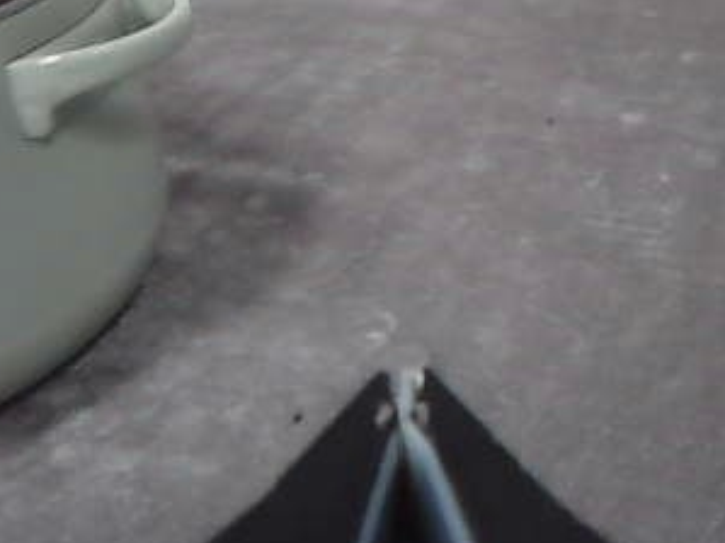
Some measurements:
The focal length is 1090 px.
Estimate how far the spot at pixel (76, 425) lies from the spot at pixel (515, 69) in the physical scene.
325 mm.
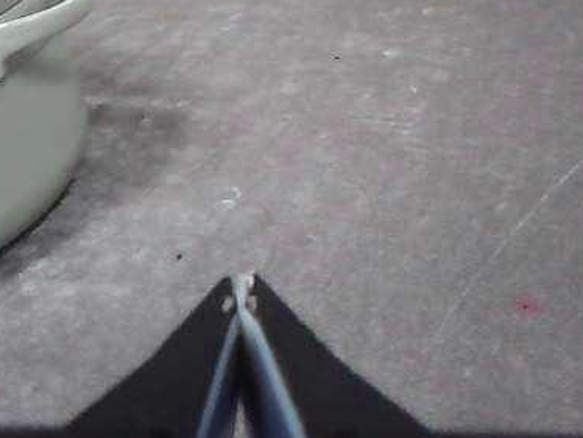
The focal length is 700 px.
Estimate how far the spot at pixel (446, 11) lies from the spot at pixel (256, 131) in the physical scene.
225 mm.
